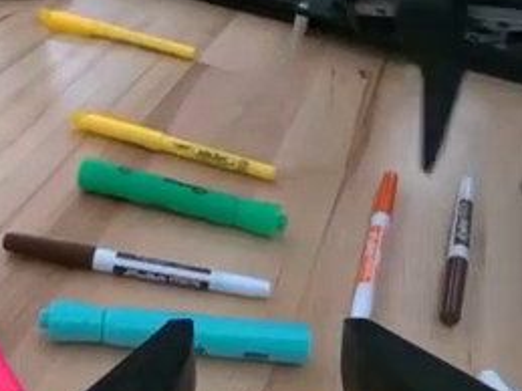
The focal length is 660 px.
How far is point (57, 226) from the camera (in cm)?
35.8
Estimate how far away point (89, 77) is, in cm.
48.4
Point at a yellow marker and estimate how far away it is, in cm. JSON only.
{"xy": [91, 121], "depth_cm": 42.6}
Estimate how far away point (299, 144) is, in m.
0.452
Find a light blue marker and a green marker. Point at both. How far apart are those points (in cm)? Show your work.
Light blue marker: pixel (265, 341), depth ~ 29.7 cm
Green marker: pixel (158, 192), depth ~ 37.1 cm
Difference in the image plane ~ 9.1 cm
Depth difference = 37.1 - 29.7 = 7.4 cm
Distance = sqrt(difference in the image plane**2 + depth difference**2) = sqrt(9.1**2 + 7.4**2) = 11.7 cm
